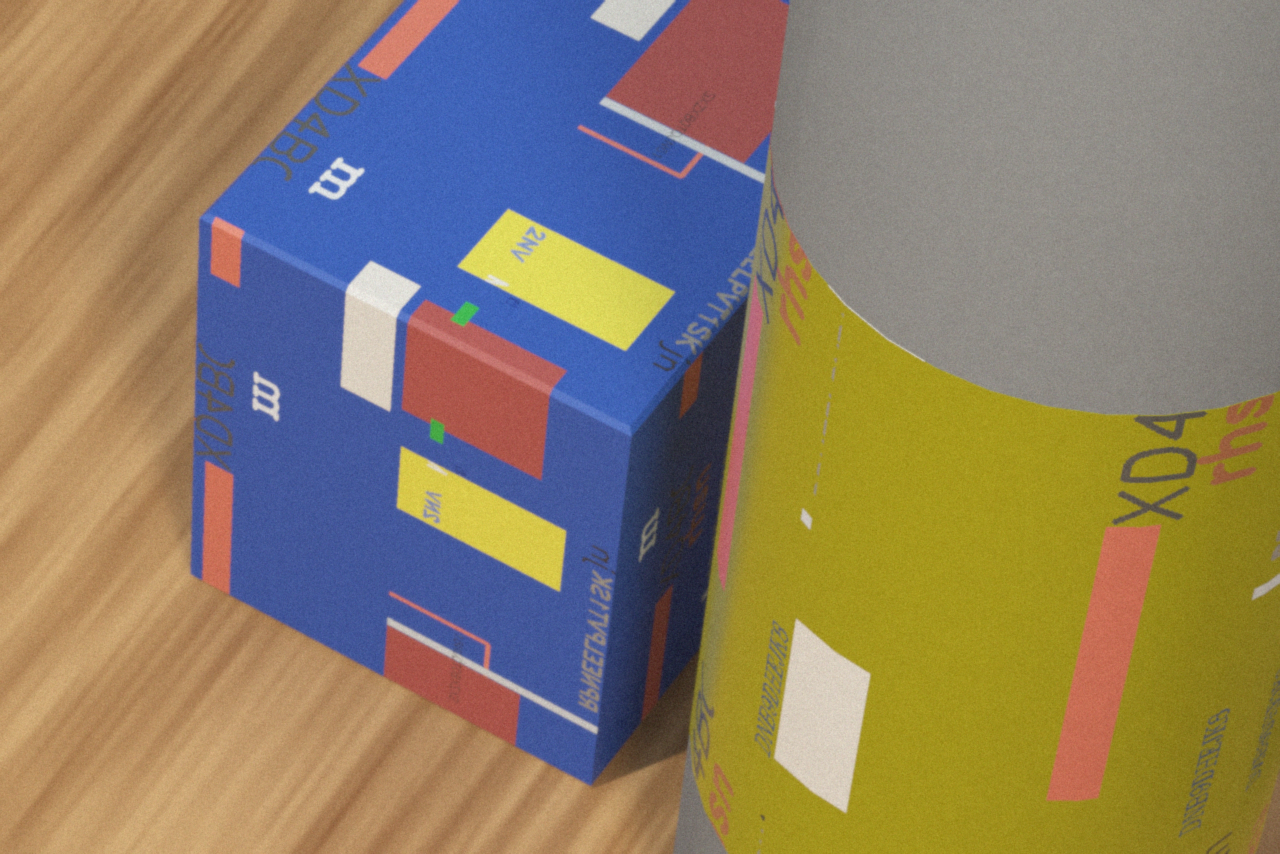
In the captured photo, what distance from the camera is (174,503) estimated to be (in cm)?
78.6

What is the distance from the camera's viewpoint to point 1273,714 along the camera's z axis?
67.5 centimetres

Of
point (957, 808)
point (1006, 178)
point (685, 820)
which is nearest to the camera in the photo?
point (1006, 178)

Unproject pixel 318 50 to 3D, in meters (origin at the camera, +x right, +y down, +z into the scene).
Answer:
(-0.050, -0.058, 0.848)

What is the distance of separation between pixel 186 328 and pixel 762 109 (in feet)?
0.362

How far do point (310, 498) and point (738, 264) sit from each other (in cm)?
7.1

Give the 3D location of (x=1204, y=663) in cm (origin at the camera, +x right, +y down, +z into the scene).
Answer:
(6.7, 2.8, 65.0)

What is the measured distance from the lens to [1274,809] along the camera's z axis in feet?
2.511

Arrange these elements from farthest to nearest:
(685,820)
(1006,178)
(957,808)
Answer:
1. (685,820)
2. (957,808)
3. (1006,178)

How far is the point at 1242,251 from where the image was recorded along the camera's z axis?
23.30 inches

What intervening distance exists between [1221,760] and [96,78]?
0.248 metres

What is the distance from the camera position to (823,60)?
602 millimetres

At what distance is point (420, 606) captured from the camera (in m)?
0.752

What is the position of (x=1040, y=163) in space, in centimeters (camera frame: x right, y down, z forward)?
(4.2, -2.8, 58.3)

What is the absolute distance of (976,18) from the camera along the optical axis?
58.1cm

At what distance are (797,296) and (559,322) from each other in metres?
0.091

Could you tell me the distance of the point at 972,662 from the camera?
2.116ft

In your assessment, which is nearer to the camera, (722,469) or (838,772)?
(838,772)

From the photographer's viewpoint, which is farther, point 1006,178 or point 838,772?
point 838,772

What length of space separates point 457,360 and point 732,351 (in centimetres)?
3.8

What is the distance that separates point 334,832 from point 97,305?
0.335ft

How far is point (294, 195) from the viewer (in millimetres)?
725
